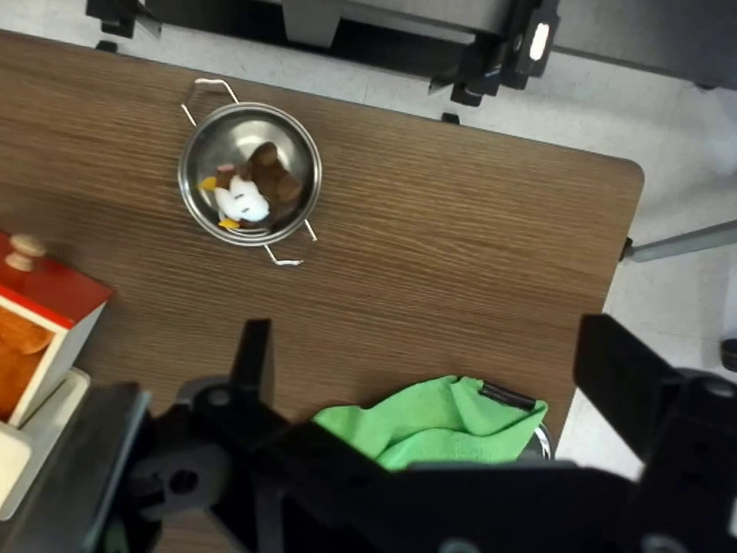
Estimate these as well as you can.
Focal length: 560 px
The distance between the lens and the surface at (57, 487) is 85 mm.
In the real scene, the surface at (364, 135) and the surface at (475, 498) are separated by 379 mm, point to point.
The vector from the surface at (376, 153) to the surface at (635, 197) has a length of 215 mm.
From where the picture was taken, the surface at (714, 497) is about 83 mm away.
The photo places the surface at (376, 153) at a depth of 441 mm.
